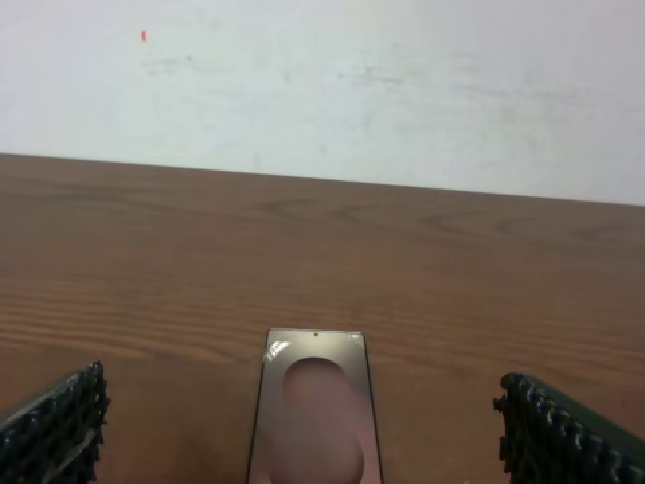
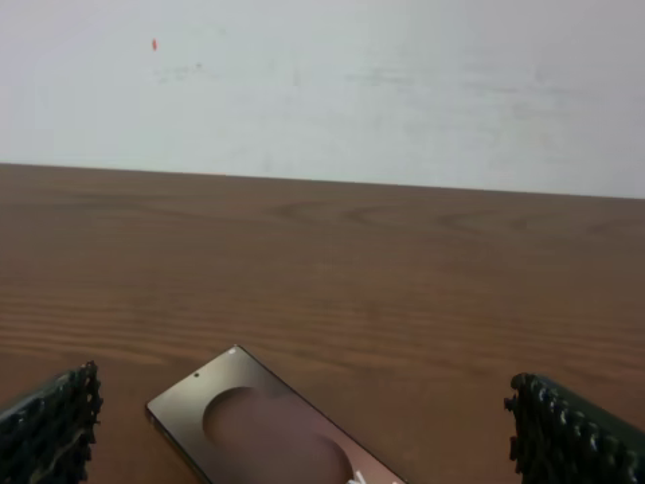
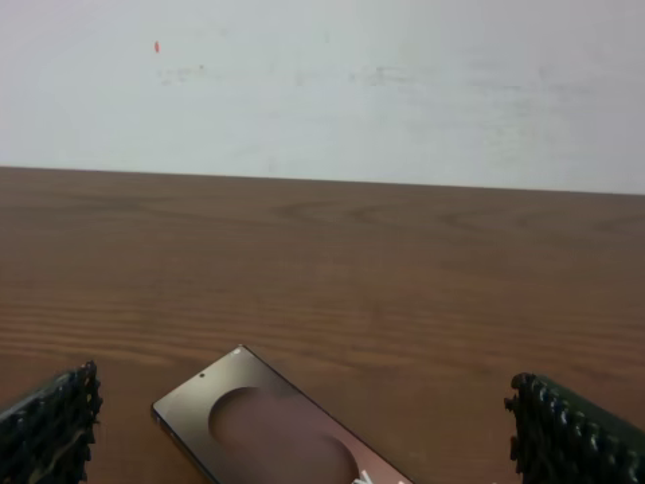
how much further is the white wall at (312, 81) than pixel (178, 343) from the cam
22.2cm
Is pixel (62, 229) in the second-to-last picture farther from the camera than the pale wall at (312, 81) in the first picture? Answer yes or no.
no
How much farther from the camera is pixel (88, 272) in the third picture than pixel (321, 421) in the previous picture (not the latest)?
13.2cm
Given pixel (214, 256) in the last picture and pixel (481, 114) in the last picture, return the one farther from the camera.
pixel (481, 114) in the last picture
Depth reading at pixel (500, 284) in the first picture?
43.2cm
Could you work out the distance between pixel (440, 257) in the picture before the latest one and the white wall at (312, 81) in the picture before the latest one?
27.4cm
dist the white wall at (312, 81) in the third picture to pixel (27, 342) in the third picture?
41.9cm
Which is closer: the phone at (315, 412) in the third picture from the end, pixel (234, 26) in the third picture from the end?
the phone at (315, 412) in the third picture from the end
